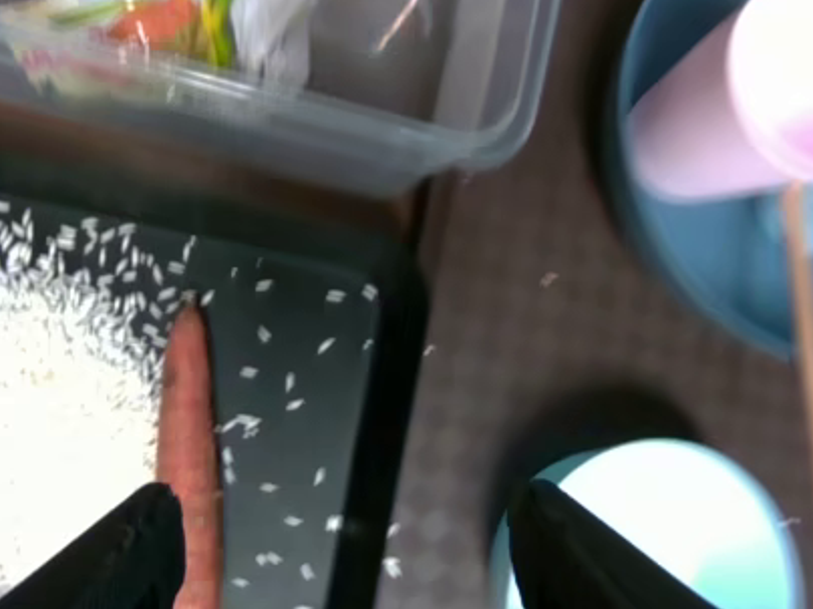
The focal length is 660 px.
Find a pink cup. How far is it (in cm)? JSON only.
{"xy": [781, 105], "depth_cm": 26.3}
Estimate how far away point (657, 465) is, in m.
0.257
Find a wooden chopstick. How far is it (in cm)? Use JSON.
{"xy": [807, 300], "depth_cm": 26.4}
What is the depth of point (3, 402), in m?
0.251
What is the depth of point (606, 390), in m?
0.299
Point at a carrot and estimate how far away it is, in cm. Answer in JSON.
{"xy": [186, 435], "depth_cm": 24.5}
